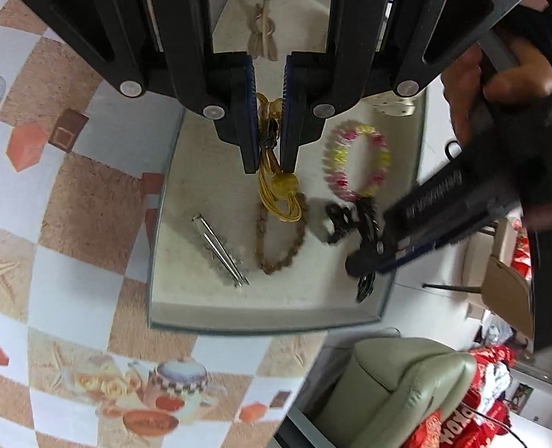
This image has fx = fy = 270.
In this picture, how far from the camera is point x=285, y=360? approximately 23.8cm
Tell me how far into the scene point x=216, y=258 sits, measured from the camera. approximately 18.7cm
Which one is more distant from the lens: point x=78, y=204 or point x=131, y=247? point x=131, y=247
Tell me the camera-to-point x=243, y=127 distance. approximately 8.7cm
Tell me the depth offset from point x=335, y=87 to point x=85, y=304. approximately 8.0cm
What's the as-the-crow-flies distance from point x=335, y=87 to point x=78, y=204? approximately 15.9cm
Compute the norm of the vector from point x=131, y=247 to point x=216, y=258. approximately 6.0cm
